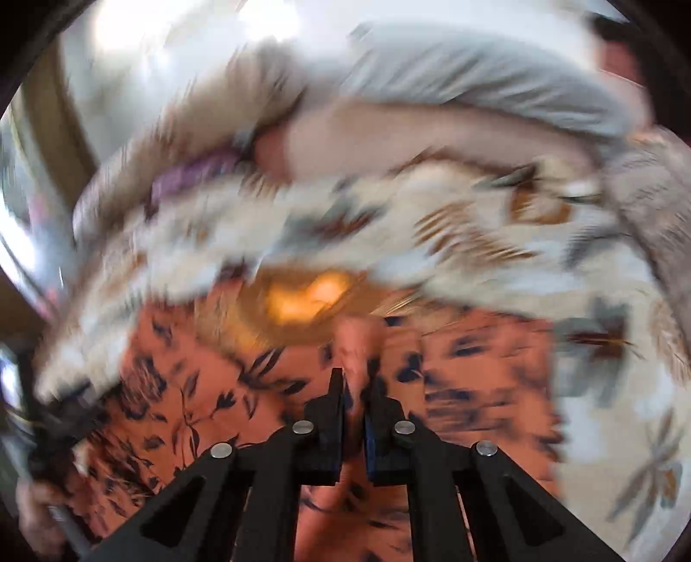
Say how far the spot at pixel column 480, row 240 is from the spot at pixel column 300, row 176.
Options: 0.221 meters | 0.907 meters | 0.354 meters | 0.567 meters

0.354 meters

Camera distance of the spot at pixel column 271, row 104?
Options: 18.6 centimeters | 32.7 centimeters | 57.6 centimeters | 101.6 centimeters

32.7 centimeters

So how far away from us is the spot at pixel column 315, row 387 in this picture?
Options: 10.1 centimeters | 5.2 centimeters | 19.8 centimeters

19.8 centimeters

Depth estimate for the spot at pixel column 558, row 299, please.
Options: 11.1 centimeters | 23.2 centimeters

23.2 centimeters

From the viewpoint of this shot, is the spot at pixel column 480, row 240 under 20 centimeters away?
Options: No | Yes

No

